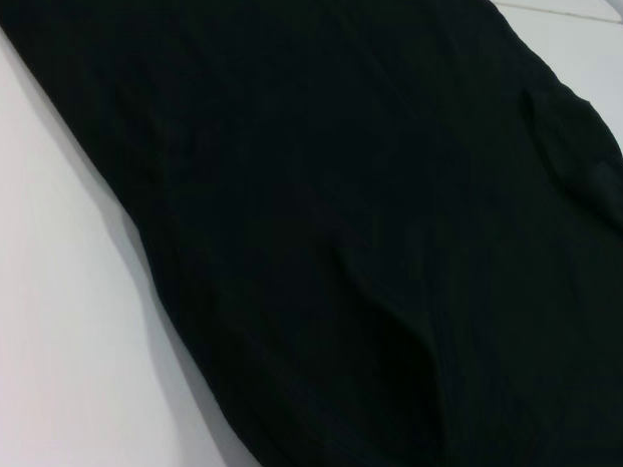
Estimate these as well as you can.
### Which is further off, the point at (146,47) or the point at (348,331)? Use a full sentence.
Of the point at (146,47) and the point at (348,331), the camera is farther from the point at (146,47).

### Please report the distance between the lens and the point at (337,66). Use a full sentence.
The camera sees the point at (337,66) at a depth of 41.1 centimeters.

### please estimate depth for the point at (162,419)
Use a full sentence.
In camera coordinates, the point at (162,419) has a depth of 21.7 centimeters.

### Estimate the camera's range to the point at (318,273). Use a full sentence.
From the lens, the point at (318,273) is about 28.6 centimeters away.

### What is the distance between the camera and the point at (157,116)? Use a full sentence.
The point at (157,116) sits 29.5 centimeters from the camera.

